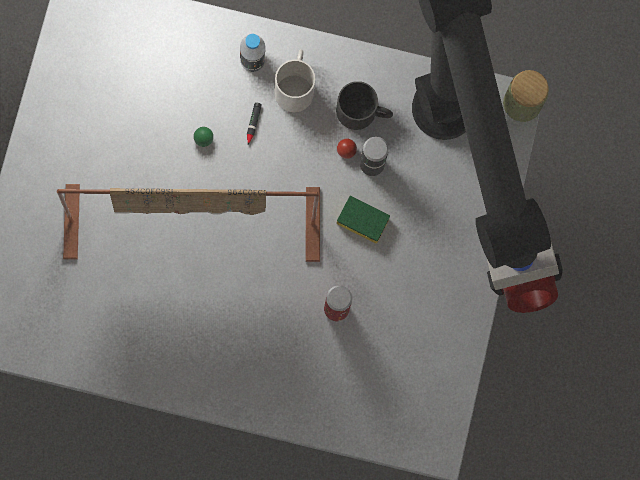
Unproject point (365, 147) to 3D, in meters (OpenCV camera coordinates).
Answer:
(0.094, -0.191, 3.989)

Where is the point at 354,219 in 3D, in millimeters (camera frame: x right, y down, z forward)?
(72, -43, 4063)

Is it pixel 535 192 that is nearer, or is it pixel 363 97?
pixel 363 97

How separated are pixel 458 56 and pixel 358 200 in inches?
20.72

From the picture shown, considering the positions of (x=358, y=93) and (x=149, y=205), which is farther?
(x=358, y=93)

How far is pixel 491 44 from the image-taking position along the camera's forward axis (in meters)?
4.881

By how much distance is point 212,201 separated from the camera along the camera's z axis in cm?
384.0

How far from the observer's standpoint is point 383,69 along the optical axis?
416.5 centimetres

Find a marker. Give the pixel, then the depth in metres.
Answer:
(253, 121), 4.114 metres

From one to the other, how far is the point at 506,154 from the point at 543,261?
262 mm

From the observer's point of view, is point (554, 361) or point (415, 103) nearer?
point (415, 103)

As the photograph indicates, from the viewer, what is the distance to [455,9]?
142.88 inches

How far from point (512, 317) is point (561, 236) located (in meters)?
0.239

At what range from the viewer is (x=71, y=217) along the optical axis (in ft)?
13.189

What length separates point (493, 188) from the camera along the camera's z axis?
144.99 inches

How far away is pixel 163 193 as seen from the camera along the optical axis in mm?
3797

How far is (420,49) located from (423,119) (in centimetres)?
79.6

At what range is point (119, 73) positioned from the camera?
4.143 metres

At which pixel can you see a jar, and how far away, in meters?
(526, 96), 4.034 meters
